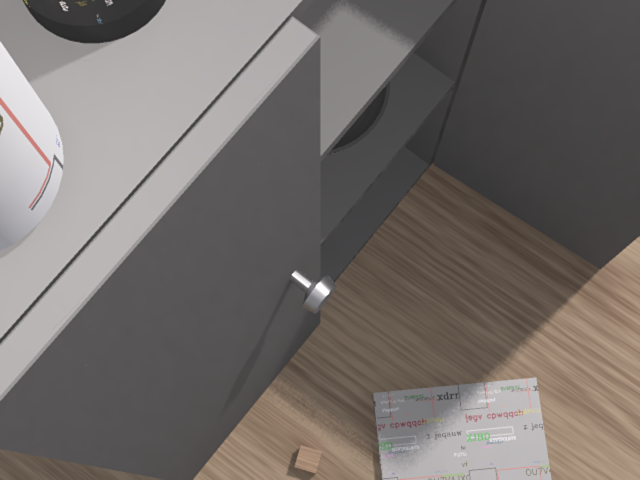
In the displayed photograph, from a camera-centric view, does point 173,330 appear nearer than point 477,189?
Yes

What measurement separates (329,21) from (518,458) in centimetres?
50.5

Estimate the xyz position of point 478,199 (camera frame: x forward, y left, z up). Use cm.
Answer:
(102.8, -16.2, 4.1)

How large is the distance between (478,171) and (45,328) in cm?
67.4

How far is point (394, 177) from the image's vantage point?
1.023 metres

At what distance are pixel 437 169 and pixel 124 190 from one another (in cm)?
69.3

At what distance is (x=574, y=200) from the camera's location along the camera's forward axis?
0.900m

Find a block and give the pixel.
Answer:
(308, 459)

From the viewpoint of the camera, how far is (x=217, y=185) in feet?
1.324

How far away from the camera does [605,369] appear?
98.2 centimetres

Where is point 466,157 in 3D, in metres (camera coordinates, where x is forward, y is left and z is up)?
(0.965, -0.141, 0.079)

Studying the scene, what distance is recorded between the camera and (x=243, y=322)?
25.39 inches

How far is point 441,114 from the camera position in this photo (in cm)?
90.0

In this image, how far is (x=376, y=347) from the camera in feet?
3.242

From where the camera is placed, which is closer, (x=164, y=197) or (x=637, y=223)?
(x=164, y=197)

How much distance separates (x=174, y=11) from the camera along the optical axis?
0.392m

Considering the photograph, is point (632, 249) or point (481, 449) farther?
point (632, 249)

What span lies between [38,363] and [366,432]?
638mm
